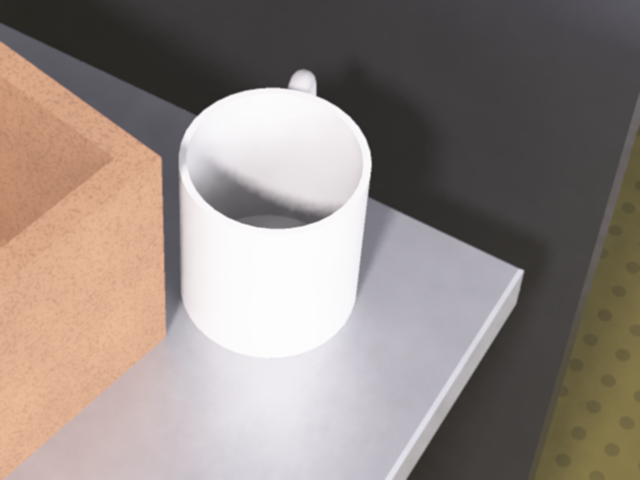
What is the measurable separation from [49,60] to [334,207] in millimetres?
176

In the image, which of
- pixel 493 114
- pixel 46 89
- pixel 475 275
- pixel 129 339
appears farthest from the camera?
pixel 493 114

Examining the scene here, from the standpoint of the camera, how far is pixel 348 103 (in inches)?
36.58

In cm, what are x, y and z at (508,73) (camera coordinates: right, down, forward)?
(9.0, -8.0, 85.1)

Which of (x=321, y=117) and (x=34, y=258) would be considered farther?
(x=321, y=117)

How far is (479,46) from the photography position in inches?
33.41

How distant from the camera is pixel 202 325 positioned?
0.77 m

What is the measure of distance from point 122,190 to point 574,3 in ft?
0.81

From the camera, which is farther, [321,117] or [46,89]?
[321,117]

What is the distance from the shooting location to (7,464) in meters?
0.72

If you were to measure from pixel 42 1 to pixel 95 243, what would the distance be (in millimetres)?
367

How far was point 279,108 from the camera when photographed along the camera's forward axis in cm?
75.2

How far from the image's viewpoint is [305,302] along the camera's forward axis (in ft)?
2.43

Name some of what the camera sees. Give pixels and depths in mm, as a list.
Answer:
- mug (272,186): 793 mm

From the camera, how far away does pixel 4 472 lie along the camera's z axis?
721 millimetres

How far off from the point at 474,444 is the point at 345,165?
386mm

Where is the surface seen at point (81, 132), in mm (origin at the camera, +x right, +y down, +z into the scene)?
(-91, -41, 681)

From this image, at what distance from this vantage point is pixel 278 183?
2.595 ft
